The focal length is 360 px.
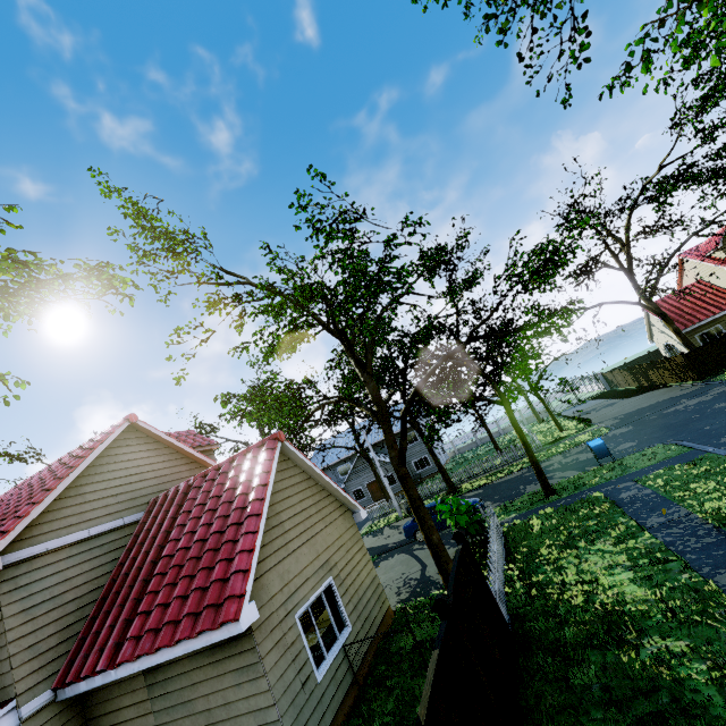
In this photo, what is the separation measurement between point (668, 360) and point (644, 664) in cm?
3104

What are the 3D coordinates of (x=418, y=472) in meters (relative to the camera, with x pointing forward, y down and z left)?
(41.38, 12.48, -6.27)

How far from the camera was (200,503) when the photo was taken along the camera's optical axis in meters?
9.98

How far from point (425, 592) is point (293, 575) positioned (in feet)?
19.8

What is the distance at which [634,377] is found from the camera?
121 ft

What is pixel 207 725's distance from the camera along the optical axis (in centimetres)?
712

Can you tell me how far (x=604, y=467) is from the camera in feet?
56.4

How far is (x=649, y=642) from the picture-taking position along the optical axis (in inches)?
249

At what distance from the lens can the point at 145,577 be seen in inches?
350

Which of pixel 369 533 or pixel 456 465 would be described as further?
pixel 456 465

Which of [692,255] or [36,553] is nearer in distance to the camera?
[36,553]

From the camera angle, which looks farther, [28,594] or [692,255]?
[692,255]

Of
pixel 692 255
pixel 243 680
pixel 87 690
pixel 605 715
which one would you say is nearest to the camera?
pixel 605 715

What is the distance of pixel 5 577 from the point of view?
8.07m

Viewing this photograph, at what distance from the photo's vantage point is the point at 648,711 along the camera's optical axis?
5.23 metres

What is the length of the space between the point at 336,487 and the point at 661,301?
38.4 m

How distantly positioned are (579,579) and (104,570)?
12.5m

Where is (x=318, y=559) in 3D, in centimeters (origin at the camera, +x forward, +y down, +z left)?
(985, 534, 122)

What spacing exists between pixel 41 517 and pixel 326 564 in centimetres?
735

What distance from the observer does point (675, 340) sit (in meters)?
33.3

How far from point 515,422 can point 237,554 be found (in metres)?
14.1

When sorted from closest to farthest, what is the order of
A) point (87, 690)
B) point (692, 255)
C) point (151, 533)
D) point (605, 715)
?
point (605, 715)
point (87, 690)
point (151, 533)
point (692, 255)

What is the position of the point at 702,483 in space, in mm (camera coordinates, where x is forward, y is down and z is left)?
(11281, 3755, -10559)
